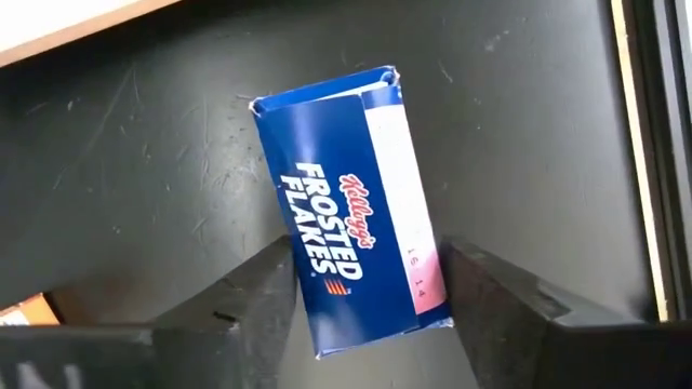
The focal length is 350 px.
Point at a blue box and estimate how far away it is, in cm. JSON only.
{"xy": [332, 125], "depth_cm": 8.5}
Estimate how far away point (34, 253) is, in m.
0.208
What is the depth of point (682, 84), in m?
0.207
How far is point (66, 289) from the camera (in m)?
0.210
